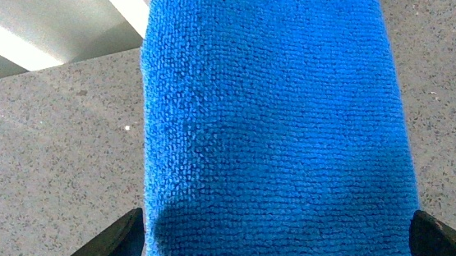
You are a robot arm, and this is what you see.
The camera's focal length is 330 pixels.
Question: Range to the bright blue microfibre towel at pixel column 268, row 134?
A: 5cm
B: 11cm
Answer: B

Question: With a tolerance of 4cm, is the gripper pointed at the bright blue microfibre towel?
A: Yes
B: No
Answer: A

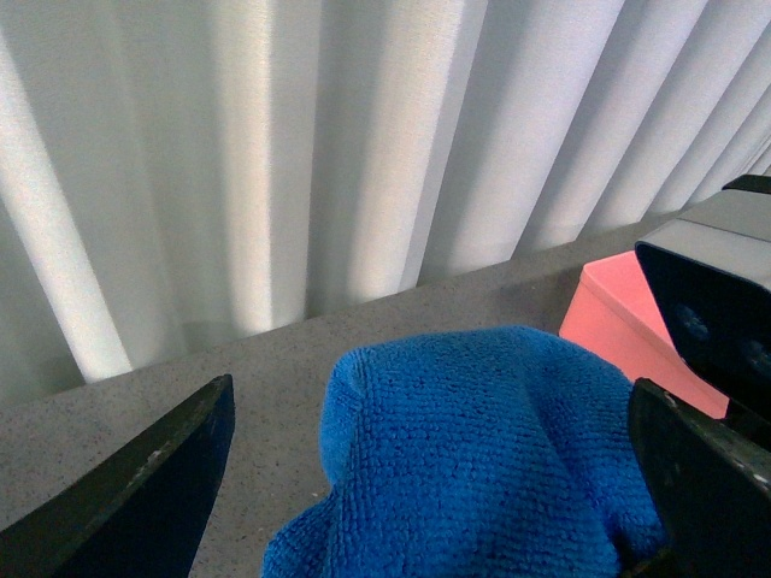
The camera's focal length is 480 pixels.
Question: Range to the towel at pixel column 482, row 458?
A: 15cm
B: 10cm
Answer: B

